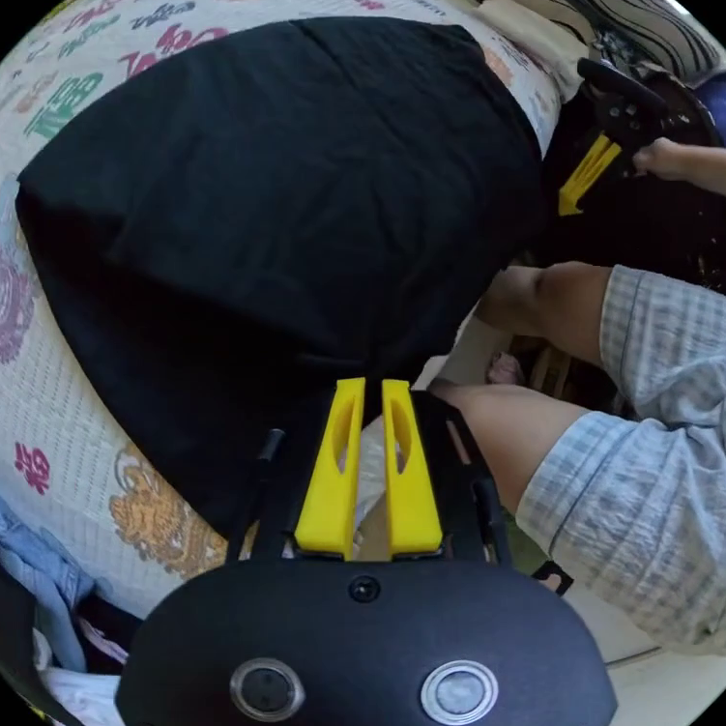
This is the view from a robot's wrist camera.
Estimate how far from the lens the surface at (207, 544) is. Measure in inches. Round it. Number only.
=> 6
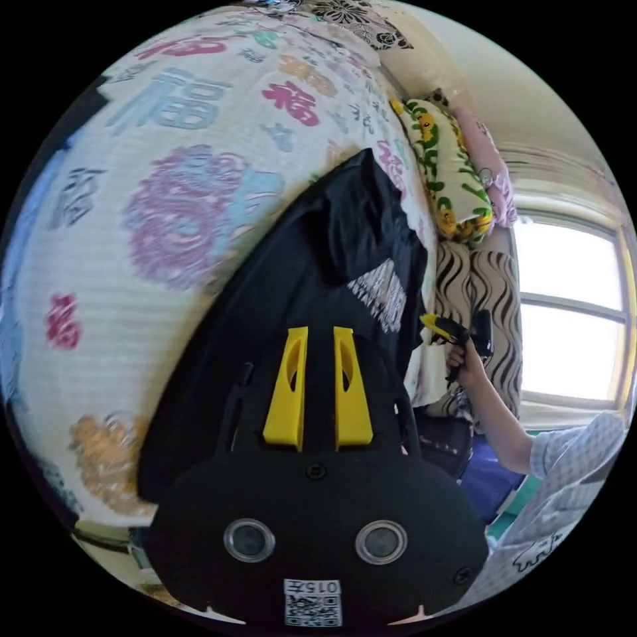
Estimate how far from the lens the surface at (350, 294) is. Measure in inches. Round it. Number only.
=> 11
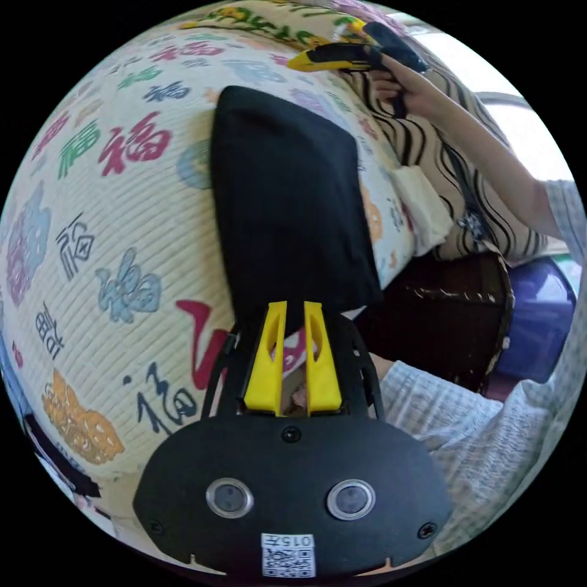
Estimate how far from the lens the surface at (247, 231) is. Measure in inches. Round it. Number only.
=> 7
